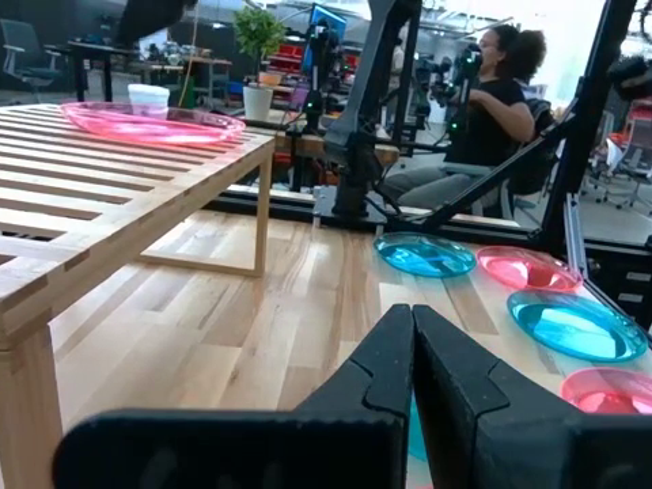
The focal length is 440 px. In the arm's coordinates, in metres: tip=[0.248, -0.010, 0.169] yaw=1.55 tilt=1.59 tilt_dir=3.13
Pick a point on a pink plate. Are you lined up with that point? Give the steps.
Pink plate: at (156, 127)
Where the gripper would land if lowered straight down: below the image
Error right in the image ≈ -0.208 m
Error up in the image ≈ 0.306 m
Image right, in the arm's axes = (cos(yaw), sin(yaw)) = (cos(1.55), sin(1.55)) = (0.021, 1.000)
Image up, in the arm's axes = (-sin(yaw), cos(yaw)) = (-1.000, 0.021)
Move = error right × image right + error up × image up = -0.208 × (0.021, 1.000) + 0.306 × (-1.000, 0.021) = (-0.310, -0.202) m
Target = tip + move = (0.248, -0.010) + (-0.310, -0.202) = (-0.062, -0.212) m
Length of the move = √((-0.310)² + (-0.202)²) = 0.370 m
Lined up (within 0.02 m)? 0.370 ≥ 0.02, so no
